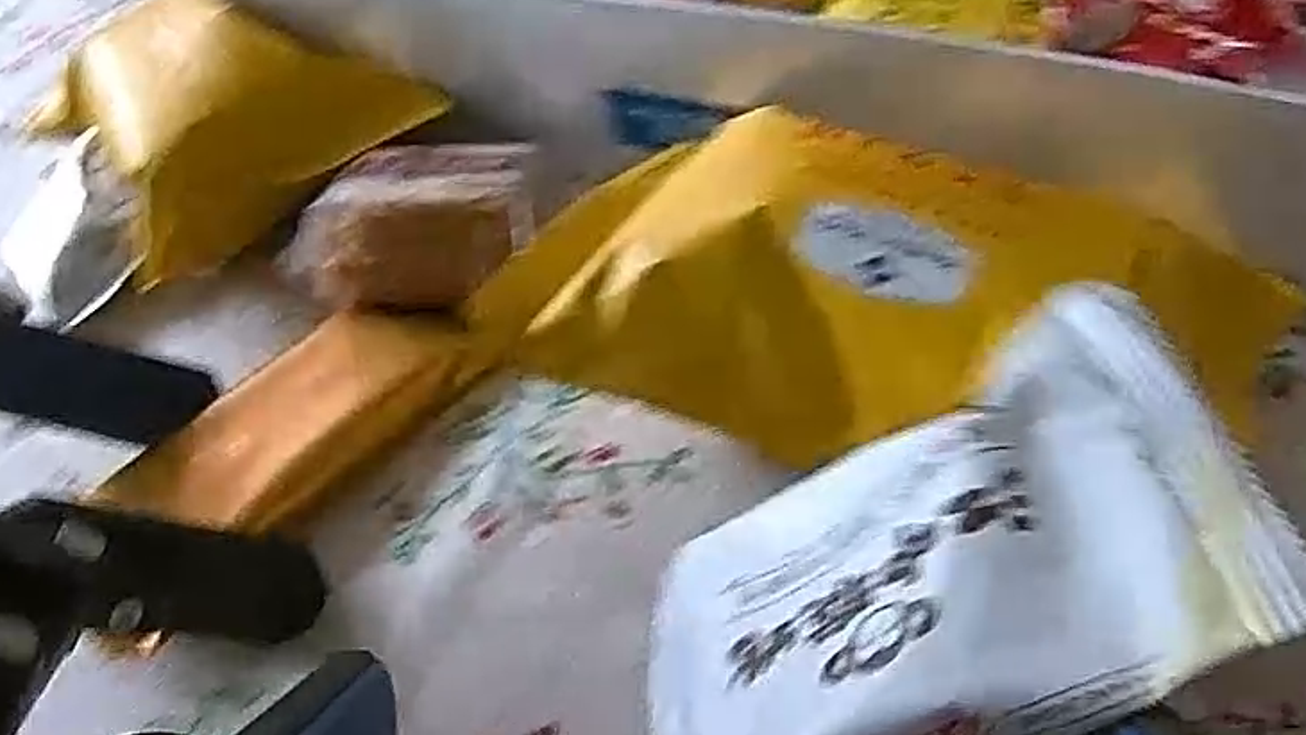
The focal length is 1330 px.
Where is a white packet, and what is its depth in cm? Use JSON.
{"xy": [1009, 578], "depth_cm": 13.9}
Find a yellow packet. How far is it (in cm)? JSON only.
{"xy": [800, 287], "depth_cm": 18.4}
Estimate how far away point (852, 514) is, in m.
0.157
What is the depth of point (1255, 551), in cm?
13.4
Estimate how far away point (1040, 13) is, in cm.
25.0
